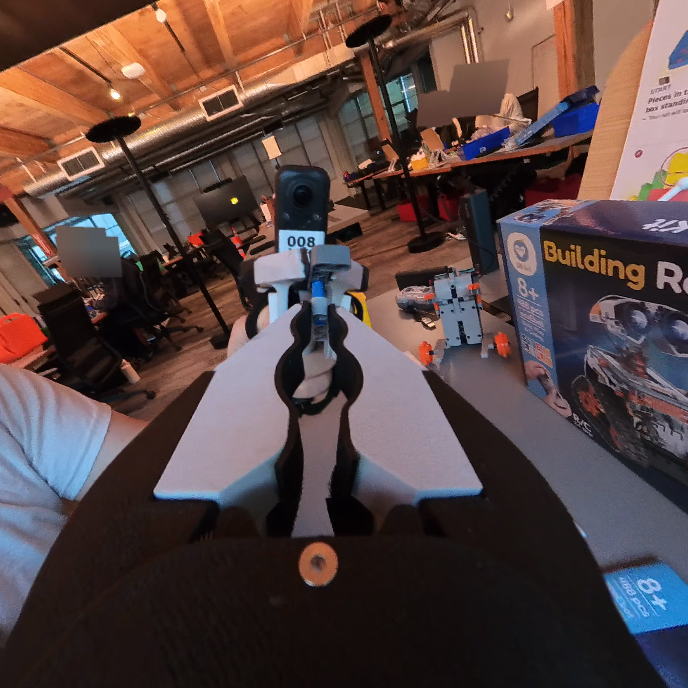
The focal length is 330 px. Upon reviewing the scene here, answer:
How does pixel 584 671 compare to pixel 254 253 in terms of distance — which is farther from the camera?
pixel 254 253

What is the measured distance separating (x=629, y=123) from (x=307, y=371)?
0.385m

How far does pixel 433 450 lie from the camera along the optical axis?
74mm

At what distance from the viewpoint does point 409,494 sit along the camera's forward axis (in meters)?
0.066

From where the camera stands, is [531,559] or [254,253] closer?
[531,559]

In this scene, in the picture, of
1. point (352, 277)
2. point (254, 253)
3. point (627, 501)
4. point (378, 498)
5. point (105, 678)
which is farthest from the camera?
point (254, 253)

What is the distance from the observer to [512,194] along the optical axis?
2.636 m

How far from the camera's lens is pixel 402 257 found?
3490 millimetres

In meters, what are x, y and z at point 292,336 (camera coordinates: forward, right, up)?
(0.109, -0.017, 0.003)

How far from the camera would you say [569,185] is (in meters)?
2.609

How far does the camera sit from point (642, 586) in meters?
0.251

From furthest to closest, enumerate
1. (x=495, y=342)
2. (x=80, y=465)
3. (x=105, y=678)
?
(x=495, y=342), (x=80, y=465), (x=105, y=678)

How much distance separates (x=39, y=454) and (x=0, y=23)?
3403mm

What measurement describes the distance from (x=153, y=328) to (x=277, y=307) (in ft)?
14.037

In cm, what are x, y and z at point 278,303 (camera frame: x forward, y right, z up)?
(18.1, -3.7, 2.3)

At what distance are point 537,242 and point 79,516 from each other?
35.2 centimetres

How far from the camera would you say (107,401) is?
2705 millimetres

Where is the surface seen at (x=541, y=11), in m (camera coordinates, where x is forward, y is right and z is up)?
(4.739, 2.796, 4.749)

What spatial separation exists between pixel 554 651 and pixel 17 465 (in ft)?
1.542

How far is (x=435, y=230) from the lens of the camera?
3.917 meters

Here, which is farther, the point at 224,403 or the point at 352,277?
the point at 352,277

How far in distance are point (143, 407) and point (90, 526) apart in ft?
9.996

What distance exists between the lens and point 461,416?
83mm
